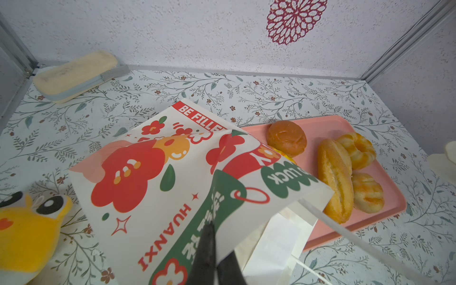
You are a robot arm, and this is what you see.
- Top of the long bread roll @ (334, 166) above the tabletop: 5.8 centimetres
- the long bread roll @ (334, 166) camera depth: 35.1 centimetres
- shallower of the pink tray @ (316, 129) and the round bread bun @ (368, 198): the round bread bun
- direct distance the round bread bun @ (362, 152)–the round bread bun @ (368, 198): 10.7 centimetres
